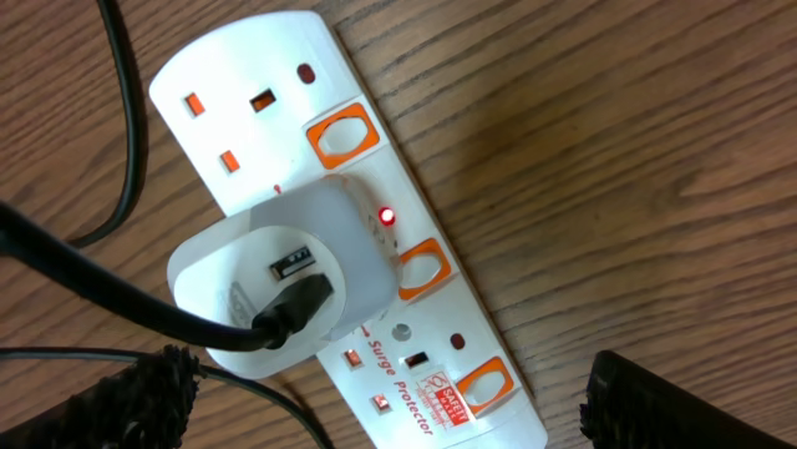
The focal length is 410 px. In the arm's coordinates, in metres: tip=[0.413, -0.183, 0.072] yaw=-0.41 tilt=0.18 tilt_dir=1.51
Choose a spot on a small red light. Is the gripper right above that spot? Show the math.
Small red light: at (386, 212)
Going straight down, the gripper lands at: (404, 280)
Offset right in the image ≈ -0.007 m
Offset up in the image ≈ 0.024 m
Image right, in the arm's axes = (cos(yaw), sin(yaw)) = (cos(-0.41), sin(-0.41)) = (0.917, -0.399)
Image up, in the arm's axes = (-sin(yaw), cos(yaw)) = (0.399, 0.917)
Move = offset right × image right + offset up × image up = -0.007 × (0.917, -0.399) + 0.024 × (0.399, 0.917) = (0.003, 0.025) m
New position = tip + move = (0.413, -0.183) + (0.003, 0.025) = (0.416, -0.158) m
Length of the move = √(0.003² + 0.025²) = 0.025 m
Lined up (within 0.02 m)? 0.025 ≥ 0.02, so no
